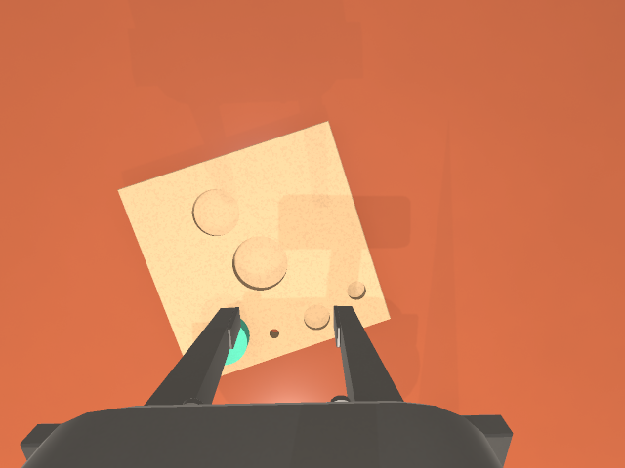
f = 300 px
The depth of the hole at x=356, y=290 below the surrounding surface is 0.005 m.
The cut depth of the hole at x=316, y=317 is 0.003 m.
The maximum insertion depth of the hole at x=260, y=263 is 0.006 m.
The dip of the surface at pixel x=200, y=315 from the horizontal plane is 0°.
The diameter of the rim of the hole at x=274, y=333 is 0.006 m.
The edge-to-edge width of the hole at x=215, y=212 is 0.026 m.
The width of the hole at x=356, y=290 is 0.011 m.
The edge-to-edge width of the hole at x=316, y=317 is 0.016 m.
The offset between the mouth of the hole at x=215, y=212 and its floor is 0.003 m.
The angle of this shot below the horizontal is 84°.
